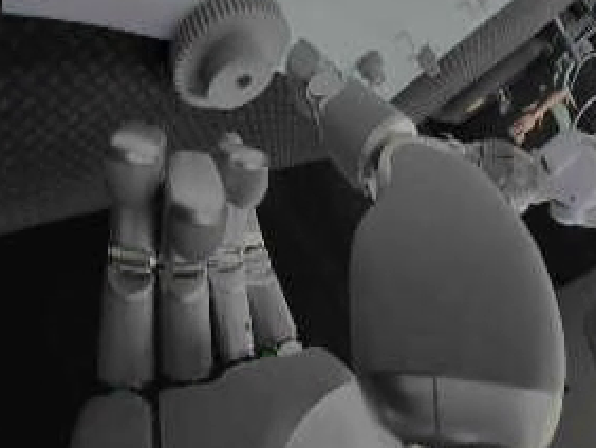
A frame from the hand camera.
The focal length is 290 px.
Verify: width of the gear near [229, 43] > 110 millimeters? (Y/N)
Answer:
N
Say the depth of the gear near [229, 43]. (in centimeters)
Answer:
11.5 centimeters
